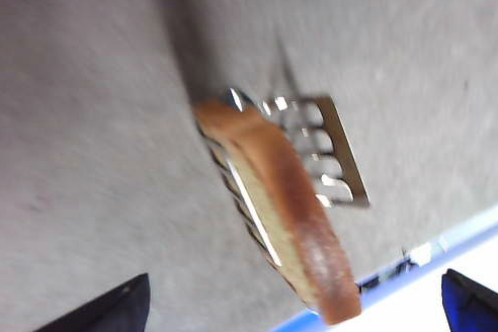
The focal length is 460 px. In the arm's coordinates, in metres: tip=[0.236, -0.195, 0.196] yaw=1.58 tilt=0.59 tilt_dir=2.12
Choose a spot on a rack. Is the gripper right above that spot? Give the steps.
Rack: at (315, 148)
Where the gripper would land: (147, 224)
Error right in the picture ≈ 0.122 m
Error up in the picture ≈ 0.049 m
Picture right, in the arm's axes = (cos(yaw), sin(yaw)) = (cos(1.58), sin(1.58)) = (-0.009, 1.000)
Picture up, in the arm's axes = (-sin(yaw), cos(yaw)) = (-1.000, -0.009)
Move = error right * picture right + error up * picture up = 0.122 * (-0.009, 1.000) + 0.049 * (-1.000, -0.009) = (-0.050, 0.122) m
New position = tip + move = (0.236, -0.195) + (-0.050, 0.122) = (0.186, -0.073) m
Distance to move = sqrt((-0.050)^2 + 0.122^2) = 0.132 m
Lined up (within 0.02 m)? 0.132 >= 0.02, so no
